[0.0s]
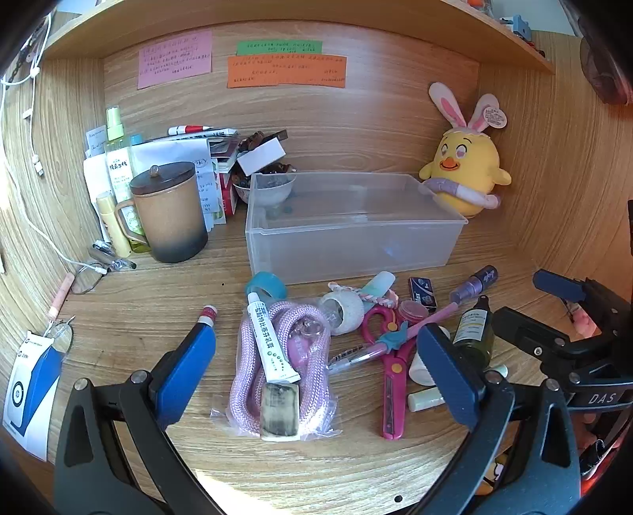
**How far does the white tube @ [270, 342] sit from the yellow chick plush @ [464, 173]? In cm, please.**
40.8 cm

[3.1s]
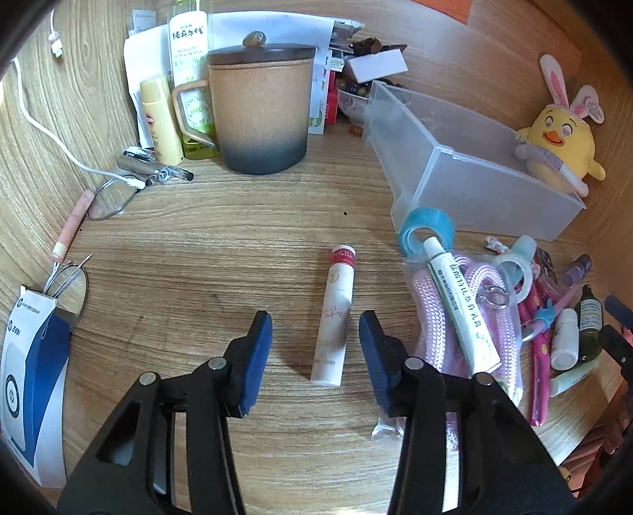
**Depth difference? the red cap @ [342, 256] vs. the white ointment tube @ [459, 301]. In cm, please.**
4.1 cm

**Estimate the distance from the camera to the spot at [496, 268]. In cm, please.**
13.3 cm

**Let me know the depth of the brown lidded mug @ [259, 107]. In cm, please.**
15.3 cm

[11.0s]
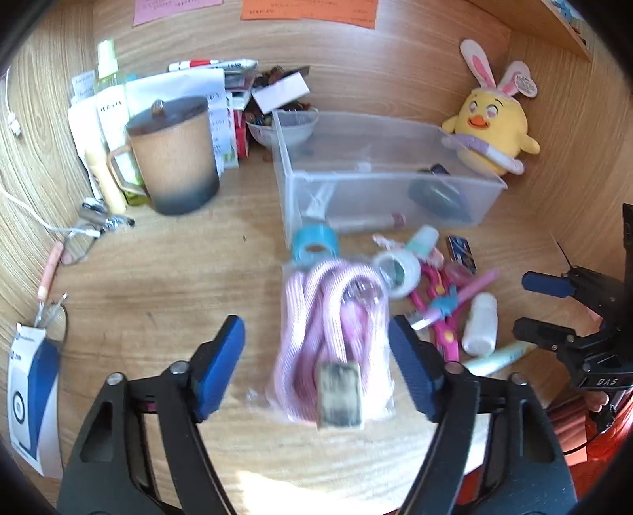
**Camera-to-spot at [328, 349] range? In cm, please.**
14.3 cm

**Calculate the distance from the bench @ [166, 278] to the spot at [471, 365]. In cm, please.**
26.5 cm

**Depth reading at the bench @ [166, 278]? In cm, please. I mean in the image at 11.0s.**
18.8 cm

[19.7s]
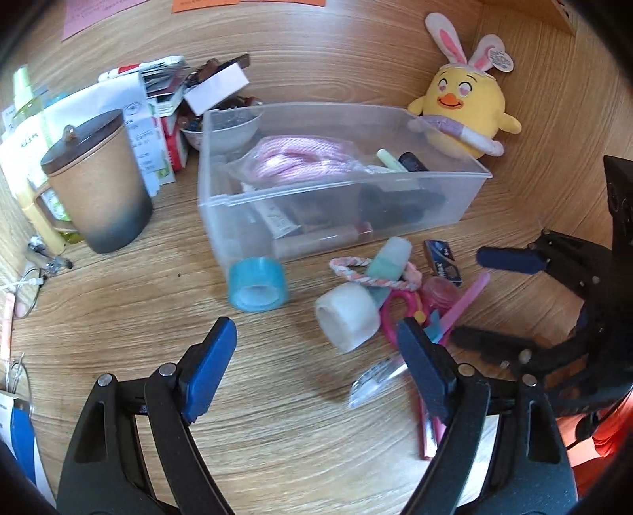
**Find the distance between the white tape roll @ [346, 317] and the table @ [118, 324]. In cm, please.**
17.1 cm

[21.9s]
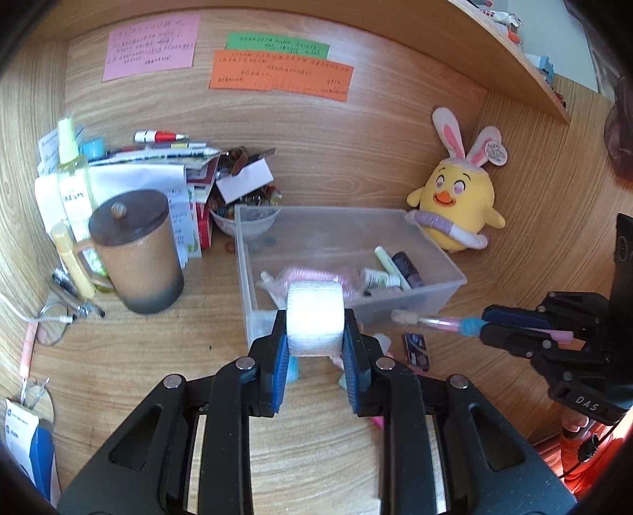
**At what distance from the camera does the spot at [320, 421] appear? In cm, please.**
18.2 cm

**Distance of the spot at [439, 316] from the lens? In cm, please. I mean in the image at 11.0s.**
16.7 cm

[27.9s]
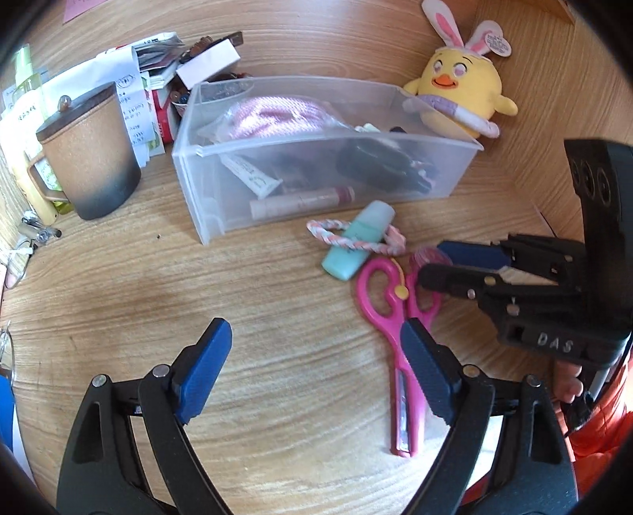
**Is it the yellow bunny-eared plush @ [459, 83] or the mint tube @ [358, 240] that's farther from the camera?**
The yellow bunny-eared plush

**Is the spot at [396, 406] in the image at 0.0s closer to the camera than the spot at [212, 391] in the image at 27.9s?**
No

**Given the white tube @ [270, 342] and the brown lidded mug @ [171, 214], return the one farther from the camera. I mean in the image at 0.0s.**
The brown lidded mug

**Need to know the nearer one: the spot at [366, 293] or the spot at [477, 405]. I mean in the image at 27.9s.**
The spot at [477, 405]

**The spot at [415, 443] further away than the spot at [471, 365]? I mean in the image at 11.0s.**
No

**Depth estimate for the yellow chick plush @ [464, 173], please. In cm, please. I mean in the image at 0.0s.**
35.5 cm

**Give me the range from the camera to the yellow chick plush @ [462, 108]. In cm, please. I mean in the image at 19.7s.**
26.9 cm

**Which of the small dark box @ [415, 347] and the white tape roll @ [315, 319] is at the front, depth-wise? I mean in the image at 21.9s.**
The white tape roll

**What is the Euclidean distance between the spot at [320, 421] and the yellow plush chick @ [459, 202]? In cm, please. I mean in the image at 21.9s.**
38.9 cm

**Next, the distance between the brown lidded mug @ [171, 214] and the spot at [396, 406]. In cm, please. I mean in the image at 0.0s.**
29.6 cm

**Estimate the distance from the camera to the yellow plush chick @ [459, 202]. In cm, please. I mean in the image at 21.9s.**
36.4 cm

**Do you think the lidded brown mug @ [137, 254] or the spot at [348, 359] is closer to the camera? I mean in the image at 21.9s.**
The spot at [348, 359]

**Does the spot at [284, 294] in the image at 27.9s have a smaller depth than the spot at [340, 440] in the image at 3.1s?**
No

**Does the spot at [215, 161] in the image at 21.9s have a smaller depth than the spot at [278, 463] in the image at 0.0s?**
No

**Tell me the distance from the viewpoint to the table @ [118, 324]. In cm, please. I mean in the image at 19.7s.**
13.7 cm

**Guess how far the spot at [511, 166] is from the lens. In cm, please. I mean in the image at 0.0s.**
34.2 cm

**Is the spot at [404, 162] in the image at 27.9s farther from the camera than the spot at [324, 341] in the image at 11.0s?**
Yes

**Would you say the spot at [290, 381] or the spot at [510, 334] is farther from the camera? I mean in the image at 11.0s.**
The spot at [510, 334]

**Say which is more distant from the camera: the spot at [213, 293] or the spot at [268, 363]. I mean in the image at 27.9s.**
The spot at [213, 293]

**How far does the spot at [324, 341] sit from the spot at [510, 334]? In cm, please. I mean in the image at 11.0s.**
18.9 cm

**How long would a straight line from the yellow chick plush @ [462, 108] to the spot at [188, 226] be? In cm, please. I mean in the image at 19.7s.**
40.0 cm

